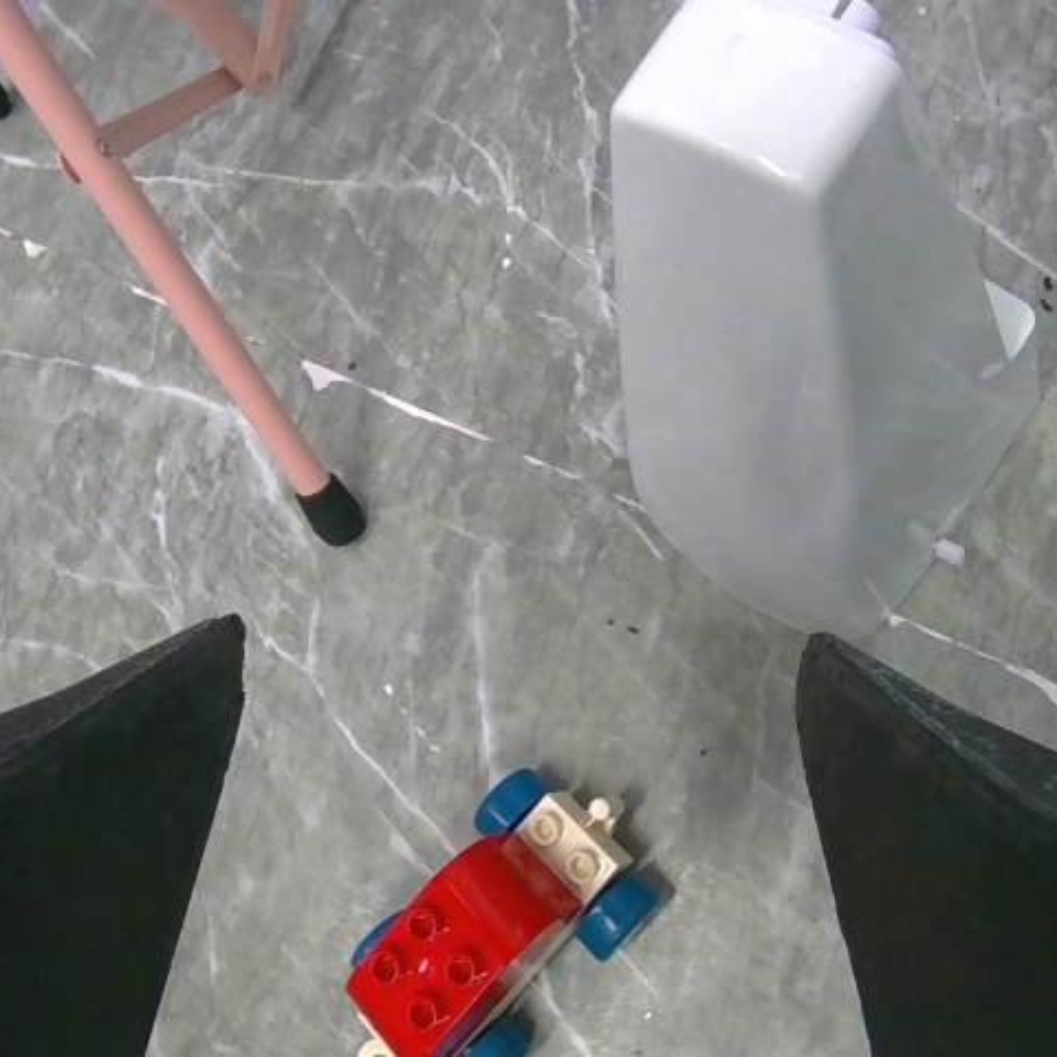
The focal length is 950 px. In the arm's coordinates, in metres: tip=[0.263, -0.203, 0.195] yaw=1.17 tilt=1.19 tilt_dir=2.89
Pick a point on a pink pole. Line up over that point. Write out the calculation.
Pink pole: at (36, 75)
Going straight down, the gripper lands at: (720, 730)
Error right in the picture ~ -0.157 m
Error up in the picture ~ 0.167 m
Picture right, in the arm's axes = (cos(yaw), sin(yaw)) = (cos(1.17), sin(1.17)) = (0.390, 0.921)
Picture up, in the arm's axes = (-sin(yaw), cos(yaw)) = (-0.921, 0.390)
Move = error right * picture right + error up * picture up = -0.157 * (0.390, 0.921) + 0.167 * (-0.921, 0.390) = (-0.215, -0.079) m
New position = tip + move = (0.263, -0.203) + (-0.215, -0.079) = (0.048, -0.282) m
Length of the move = sqrt((-0.215)**2 + (-0.079)**2) = 0.229 m
Lined up already (within 0.02 m)? 0.229 >= 0.02, so no
